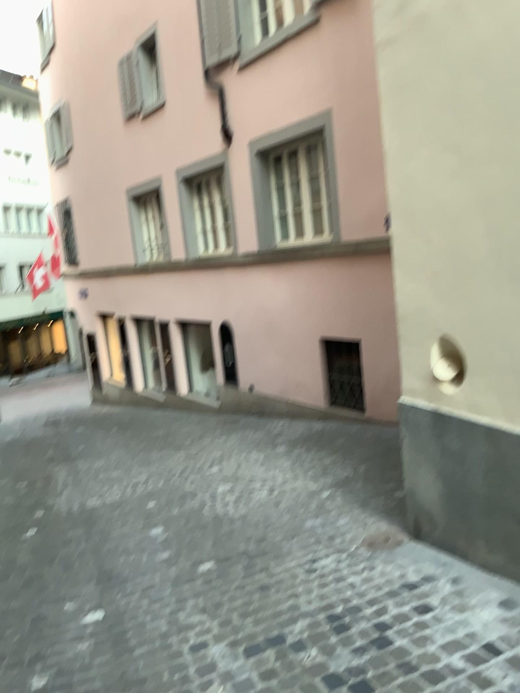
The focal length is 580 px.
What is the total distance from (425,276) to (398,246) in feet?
0.85

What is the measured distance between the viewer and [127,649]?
288 cm

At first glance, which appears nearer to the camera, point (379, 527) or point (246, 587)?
point (246, 587)

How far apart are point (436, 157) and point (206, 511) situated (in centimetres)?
317

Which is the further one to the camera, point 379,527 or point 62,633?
point 379,527

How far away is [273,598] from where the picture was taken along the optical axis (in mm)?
3127

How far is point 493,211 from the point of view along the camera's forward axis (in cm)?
267

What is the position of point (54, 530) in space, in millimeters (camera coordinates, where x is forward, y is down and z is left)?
(4773, 1536, 1706)

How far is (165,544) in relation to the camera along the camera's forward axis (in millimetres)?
4164

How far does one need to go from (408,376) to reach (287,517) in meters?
1.55

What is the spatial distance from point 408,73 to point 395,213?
73 centimetres

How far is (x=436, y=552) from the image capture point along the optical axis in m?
3.34

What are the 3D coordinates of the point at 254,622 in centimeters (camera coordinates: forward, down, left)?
(292, 140, 3)

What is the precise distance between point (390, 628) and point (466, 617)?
0.35 m

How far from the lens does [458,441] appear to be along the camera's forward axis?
3.13 m

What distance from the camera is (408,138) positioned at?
311 cm

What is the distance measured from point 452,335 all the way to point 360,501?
5.80ft

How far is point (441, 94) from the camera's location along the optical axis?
2.84 m

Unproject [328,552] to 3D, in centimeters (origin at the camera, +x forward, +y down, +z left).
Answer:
(357, 128, -41)

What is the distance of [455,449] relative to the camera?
3162 mm
